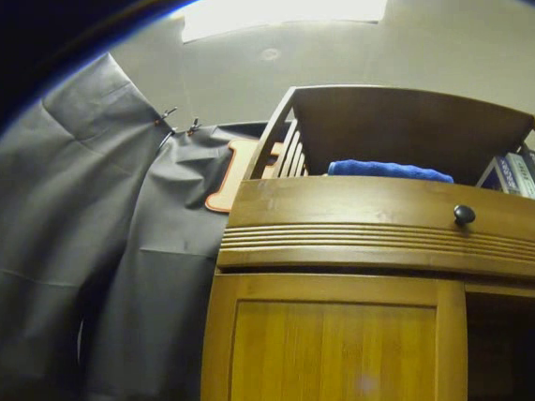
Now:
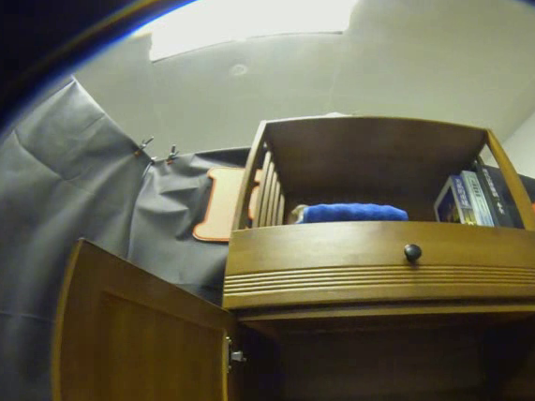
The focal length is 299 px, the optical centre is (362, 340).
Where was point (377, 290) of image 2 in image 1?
[417, 256]
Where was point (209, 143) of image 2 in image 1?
[233, 118]
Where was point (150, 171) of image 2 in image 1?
[169, 142]
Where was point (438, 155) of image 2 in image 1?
[481, 137]
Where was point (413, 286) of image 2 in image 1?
[463, 255]
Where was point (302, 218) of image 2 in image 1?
[328, 172]
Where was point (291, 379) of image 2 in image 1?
hidden
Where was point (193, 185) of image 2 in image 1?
[211, 156]
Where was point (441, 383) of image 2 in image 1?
[469, 388]
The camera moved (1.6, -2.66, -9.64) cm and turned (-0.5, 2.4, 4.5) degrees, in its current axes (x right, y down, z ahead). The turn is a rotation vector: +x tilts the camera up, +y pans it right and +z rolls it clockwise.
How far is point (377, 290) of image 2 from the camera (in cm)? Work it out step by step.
Same point in image 1: (417, 256)
Lens distortion: too large to triangulate
Depth by eye ≈ 37.1 cm
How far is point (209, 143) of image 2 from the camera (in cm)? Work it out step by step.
Same point in image 1: (233, 118)
Lens distortion: too large to triangulate
Depth by eye ≈ 73.3 cm
